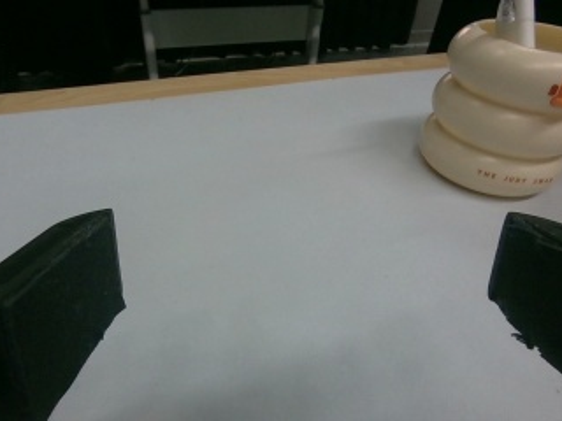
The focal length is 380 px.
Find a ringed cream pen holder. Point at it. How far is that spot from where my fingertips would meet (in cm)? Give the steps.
Where the fingertips would meet: at (301, 236), depth ≈ 11.4 cm
Ringed cream pen holder: at (518, 95), depth ≈ 22.4 cm
Ahead = object depth - fingertip depth = 22.4 - 11.4 = 11.0 cm
Right of the fingertips ≈ 13.8 cm
Down from the fingertips ≈ -7.6 cm
Total distance = √(ahead² + right² + down²) = √(11.0² + 13.8² + (-7.6)²) = 19.2 cm
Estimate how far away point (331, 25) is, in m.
2.294
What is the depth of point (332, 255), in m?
0.221
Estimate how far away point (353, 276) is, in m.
0.210
